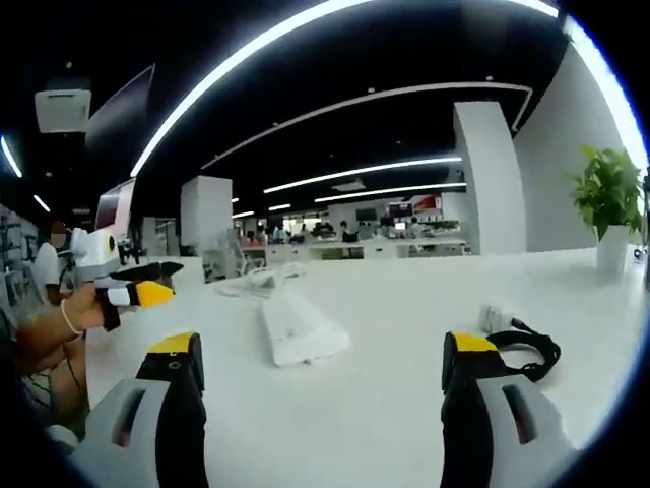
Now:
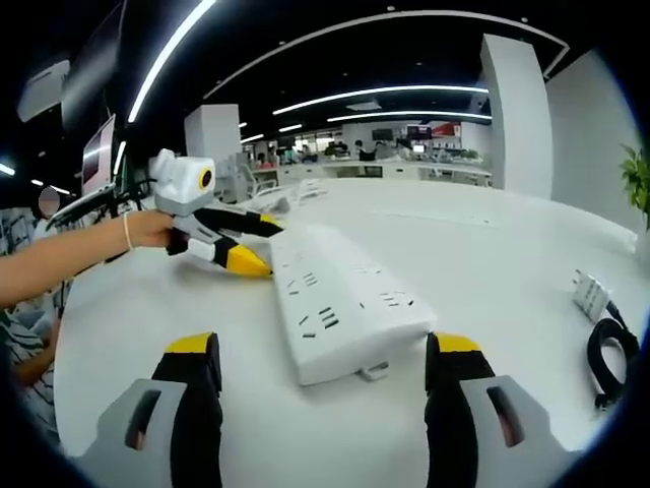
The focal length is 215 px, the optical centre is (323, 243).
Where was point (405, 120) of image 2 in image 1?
[388, 198]
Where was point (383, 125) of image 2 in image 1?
[367, 205]
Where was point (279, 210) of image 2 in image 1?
[266, 287]
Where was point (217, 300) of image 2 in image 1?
[226, 336]
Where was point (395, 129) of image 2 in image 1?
[379, 208]
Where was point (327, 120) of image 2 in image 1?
[315, 200]
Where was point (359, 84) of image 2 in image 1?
[344, 165]
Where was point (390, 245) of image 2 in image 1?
[344, 310]
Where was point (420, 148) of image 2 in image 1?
[402, 226]
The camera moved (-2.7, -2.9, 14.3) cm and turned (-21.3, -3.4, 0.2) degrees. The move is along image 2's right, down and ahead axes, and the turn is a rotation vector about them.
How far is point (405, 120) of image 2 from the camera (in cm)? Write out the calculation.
Same point in image 1: (388, 198)
Lens distortion: too large to triangulate
Depth: about 450.7 cm
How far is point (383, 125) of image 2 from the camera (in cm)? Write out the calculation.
Same point in image 1: (367, 205)
Lens distortion: too large to triangulate
Depth: about 476.2 cm
